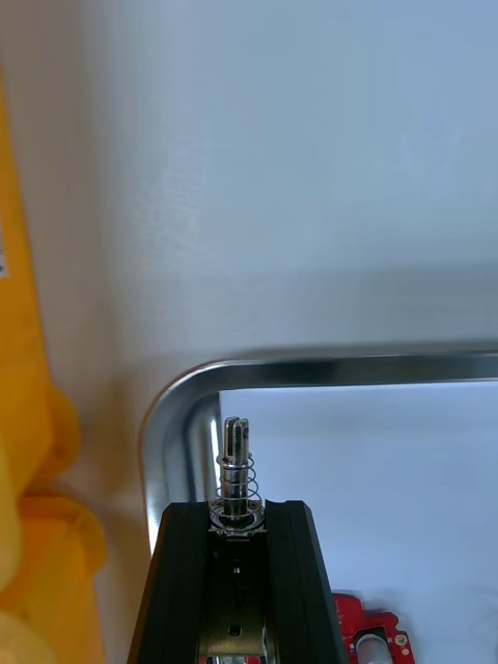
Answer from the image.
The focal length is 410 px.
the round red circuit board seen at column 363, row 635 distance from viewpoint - 0.203 m
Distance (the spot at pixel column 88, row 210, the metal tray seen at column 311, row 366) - 0.109 m
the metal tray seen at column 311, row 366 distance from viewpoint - 0.150 m
